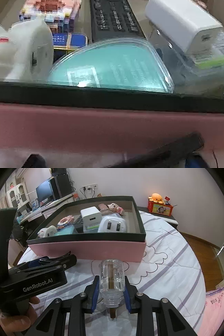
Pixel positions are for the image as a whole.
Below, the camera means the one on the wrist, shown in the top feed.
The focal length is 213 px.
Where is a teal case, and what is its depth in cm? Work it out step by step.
Pixel: (115, 69)
Edge pixels: (61, 59), (165, 66)
Size in pixels = √((165 − 61)² + (66 − 59)²) = 104 px
Actual size ≈ 6.2 cm
Distance from the camera = focal length × actual size / size in pixels = 213 × 6.2 / 104 = 12.7 cm
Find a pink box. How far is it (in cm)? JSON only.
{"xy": [84, 121], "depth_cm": 9.4}
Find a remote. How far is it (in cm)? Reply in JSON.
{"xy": [112, 11], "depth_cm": 19.3}
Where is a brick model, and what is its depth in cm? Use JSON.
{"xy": [53, 5], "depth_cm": 16.8}
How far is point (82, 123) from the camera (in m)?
0.095
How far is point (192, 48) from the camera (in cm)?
14.1
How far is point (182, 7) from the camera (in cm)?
14.1
